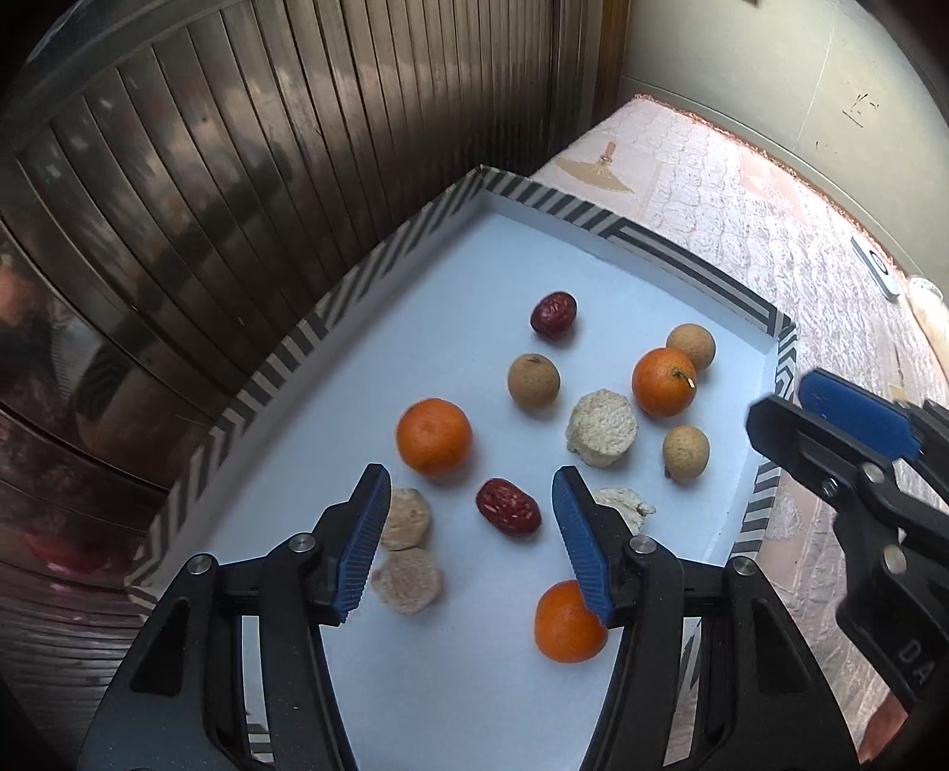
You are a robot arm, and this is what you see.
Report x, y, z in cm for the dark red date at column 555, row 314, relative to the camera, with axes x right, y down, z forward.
(4.3, -3.6, 17.6)
